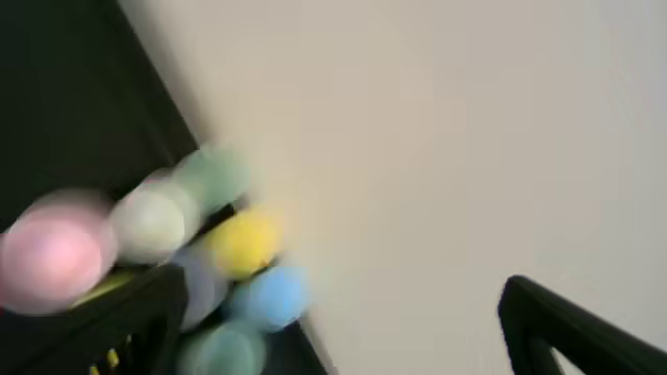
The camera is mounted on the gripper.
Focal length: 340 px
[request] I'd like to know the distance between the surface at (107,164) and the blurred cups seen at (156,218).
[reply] Close to 0.115 meters.
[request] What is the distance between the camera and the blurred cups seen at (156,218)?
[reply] Approximately 0.356 meters.
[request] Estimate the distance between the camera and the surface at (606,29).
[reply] The camera is 0.365 meters from the surface at (606,29).
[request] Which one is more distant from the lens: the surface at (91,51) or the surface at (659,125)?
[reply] Looks like the surface at (91,51).
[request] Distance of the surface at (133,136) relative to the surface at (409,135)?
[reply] I'd say 0.351 meters.
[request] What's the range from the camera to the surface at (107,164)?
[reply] That's 0.405 meters.
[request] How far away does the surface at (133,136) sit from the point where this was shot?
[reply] Close to 0.439 meters.
